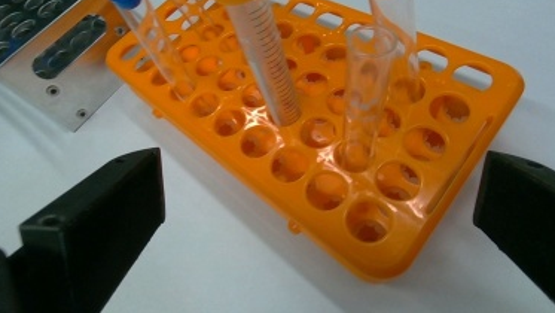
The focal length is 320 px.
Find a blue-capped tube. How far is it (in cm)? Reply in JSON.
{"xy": [133, 2], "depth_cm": 14.2}
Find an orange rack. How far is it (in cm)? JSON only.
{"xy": [369, 212], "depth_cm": 14.1}
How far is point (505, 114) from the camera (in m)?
0.148
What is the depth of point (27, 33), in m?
0.232
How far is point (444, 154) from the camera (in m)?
0.143
